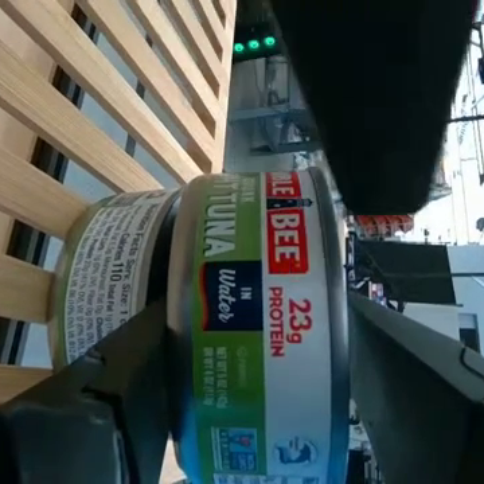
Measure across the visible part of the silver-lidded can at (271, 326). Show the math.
Actual size ≈ 3.5 cm
Opposite edges: (170, 328), (346, 325)
Size in the image = sqrt((346 - 170)^2 + (328 - 325)^2) = 176 px
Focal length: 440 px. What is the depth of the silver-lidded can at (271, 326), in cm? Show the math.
Distance from the camera = focal length * actual size / size in the image = 440 * 3.5 / 176 = 8.8 cm
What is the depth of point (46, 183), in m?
0.131
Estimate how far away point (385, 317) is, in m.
0.086
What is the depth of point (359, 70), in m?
0.061
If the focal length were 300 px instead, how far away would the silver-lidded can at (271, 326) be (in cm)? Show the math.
Distance from the camera = focal length * actual size / size in the image = 300 * 3.5 / 176 = 6.0 cm
